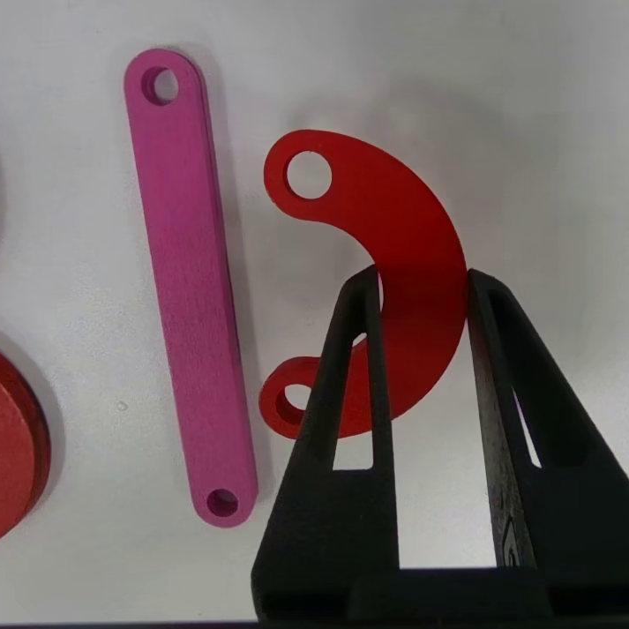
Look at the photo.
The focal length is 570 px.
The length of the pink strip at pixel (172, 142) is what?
13.0 centimetres.
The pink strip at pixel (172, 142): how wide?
2.0 centimetres.
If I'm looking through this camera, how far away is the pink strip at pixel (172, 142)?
14.2 centimetres.
